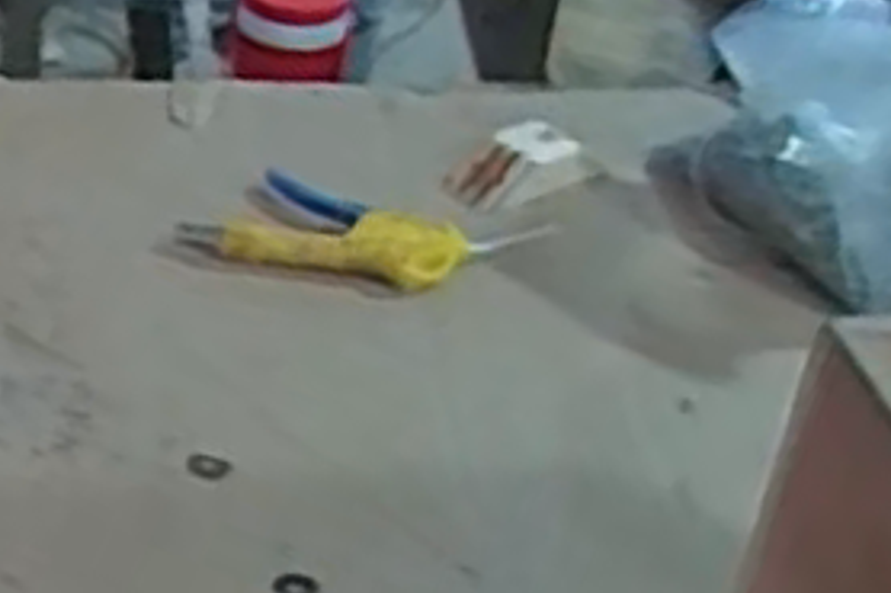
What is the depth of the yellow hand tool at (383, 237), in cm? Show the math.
Opposite edges: (177, 244), (545, 227)
Real size across the view ~ 19.7 cm
Apparent size = sqrt((545 - 177)**2 + (244 - 227)**2) = 368 px
Focal length ~ 1850 px
Depth = focal length * real size / apparent size = 1850 * 19.7 / 368 = 99.0 cm
